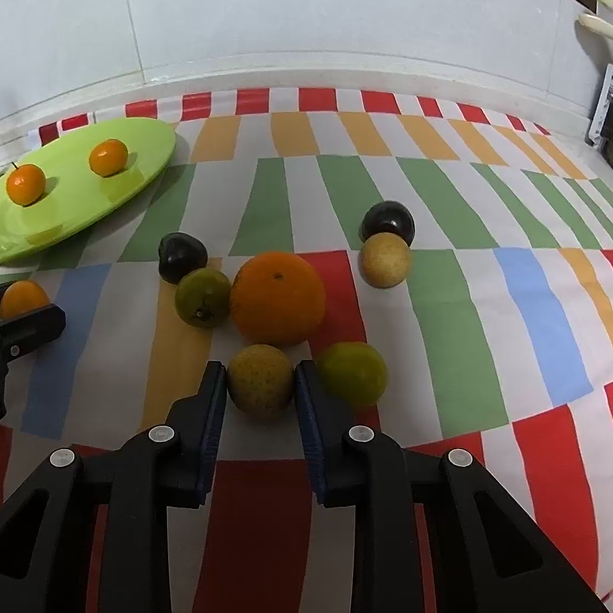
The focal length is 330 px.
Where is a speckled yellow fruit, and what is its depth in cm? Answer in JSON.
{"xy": [261, 381], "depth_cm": 11.1}
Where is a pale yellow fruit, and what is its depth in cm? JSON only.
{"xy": [384, 259], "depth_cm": 15.2}
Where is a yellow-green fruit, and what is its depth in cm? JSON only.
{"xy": [354, 373], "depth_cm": 11.5}
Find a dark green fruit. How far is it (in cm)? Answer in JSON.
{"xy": [202, 297], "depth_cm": 14.3}
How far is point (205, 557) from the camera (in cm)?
8.9
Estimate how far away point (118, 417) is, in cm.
12.8
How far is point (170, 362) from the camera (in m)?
0.146
